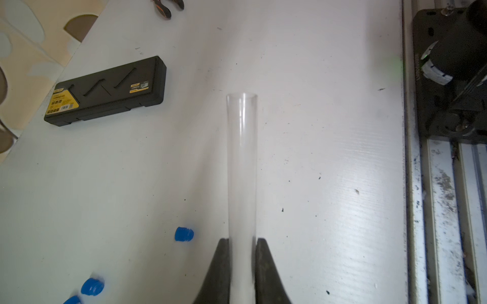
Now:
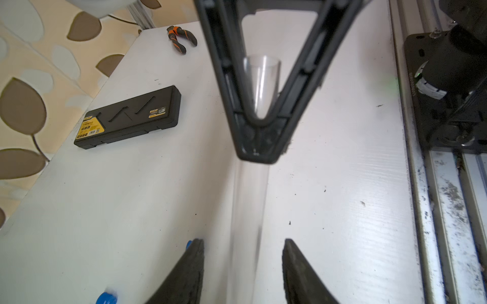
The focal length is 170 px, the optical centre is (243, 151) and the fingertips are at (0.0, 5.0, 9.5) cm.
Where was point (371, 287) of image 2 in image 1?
[359, 272]
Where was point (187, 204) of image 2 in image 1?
[176, 188]
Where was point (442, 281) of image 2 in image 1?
[425, 266]
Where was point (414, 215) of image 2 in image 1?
[405, 204]
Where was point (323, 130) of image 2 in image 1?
[321, 113]
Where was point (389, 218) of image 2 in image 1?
[381, 207]
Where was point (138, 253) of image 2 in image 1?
[124, 239]
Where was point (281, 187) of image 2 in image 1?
[274, 174]
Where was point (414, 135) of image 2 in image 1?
[413, 123]
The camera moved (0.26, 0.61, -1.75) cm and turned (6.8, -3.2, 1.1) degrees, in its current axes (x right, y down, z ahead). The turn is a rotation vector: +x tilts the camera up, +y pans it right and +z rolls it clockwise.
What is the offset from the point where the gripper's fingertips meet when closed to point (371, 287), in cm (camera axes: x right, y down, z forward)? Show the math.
In image 1: (359, 272)
Lens distortion: small
With the camera's turn undone = (359, 272) rotated by (-6.8, 3.2, -1.1) degrees = (389, 309)
Shift in y = 309 − 287 = 22 px
Pixels from centre = 309 − 151 = 158 px
Depth = (focal length × move down − pixels from centre × move ahead) / shift = (170 × 0.61 − 158 × (-1.75)) / 22 = (103.7 − (-276.5)) / 22 = 380.2 / 22 = 17.3 cm
Right of the camera ≈ 13.1 cm
Down from the camera ≈ 13.0 cm
Offset = (right, down, depth) − fingertips = (13.1, 13.0, 17.3) − (0.0, 5.0, 9.5) = (13.1, 8.0, 7.8) cm
Between the fingers? no
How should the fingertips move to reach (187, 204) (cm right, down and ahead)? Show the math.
In image 1: (176, 188)
Lens distortion: small
With the camera's turn undone = (176, 188) rotated by (-6.8, 3.2, -1.1) degrees = (186, 210)
Shift in y = 210 − 204 = 6 px, too small to triangulate
Depth ≈ 26.6 cm
Right of the camera ≈ -8.7 cm
Down from the camera ≈ 7.7 cm
Offset = (right, down, depth) − fingertips = (-8.7, 7.7, 26.6) − (0.0, 5.0, 9.5) = (-8.7, 2.7, 17.1) cm
Between the fingers? no
